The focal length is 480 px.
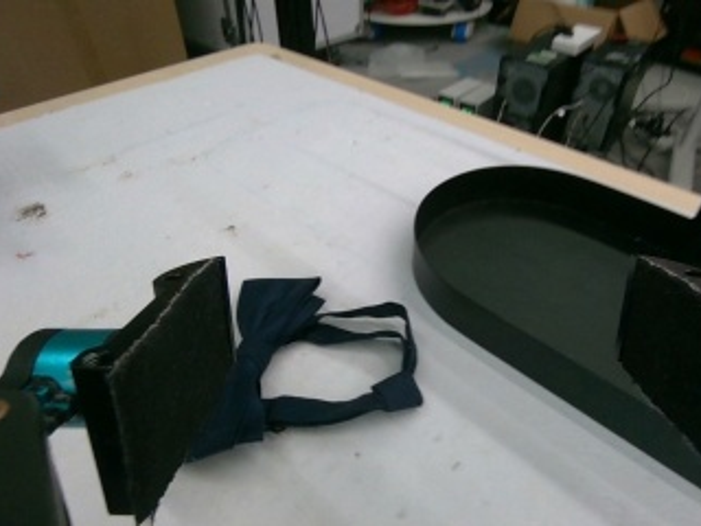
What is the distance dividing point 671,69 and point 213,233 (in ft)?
9.234

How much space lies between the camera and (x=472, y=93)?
1817 mm

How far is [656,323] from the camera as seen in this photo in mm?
87

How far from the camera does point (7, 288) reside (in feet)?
1.013

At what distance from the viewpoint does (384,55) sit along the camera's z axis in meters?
2.586

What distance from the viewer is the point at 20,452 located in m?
0.052

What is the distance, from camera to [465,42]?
276.5cm

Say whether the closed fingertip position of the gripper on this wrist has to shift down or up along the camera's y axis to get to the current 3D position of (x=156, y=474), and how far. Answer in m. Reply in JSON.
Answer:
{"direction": "down", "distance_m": 0.023}

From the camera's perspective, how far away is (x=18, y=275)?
31.8cm

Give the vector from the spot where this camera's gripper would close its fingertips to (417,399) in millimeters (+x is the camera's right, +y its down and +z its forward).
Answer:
(18, 58, 117)

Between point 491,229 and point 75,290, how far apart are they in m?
0.280

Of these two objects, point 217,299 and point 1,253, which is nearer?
point 217,299

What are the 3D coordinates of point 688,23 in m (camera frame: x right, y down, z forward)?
(1.654, -1.173, 2.231)

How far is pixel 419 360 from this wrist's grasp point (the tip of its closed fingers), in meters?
0.151

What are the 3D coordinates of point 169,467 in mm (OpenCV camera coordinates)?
(-28, 32, 75)

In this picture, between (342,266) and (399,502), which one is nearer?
(399,502)

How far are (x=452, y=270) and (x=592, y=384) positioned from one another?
0.117 m

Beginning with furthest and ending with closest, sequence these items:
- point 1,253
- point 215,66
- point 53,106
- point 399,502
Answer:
point 215,66, point 53,106, point 1,253, point 399,502

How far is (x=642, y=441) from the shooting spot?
208 millimetres

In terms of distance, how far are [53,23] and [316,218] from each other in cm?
171.5

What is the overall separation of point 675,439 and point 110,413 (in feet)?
0.722

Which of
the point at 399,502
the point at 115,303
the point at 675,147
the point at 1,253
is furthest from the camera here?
the point at 675,147

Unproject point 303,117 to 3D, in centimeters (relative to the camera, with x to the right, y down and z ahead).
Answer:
(-4.8, -15.0, 49.2)

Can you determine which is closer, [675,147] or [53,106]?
[53,106]

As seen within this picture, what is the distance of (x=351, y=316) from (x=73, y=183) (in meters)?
0.285

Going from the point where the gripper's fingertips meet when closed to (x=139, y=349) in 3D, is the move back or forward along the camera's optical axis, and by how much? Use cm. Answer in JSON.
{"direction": "back", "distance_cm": 4.4}

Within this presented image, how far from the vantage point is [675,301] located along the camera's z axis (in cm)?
8.1
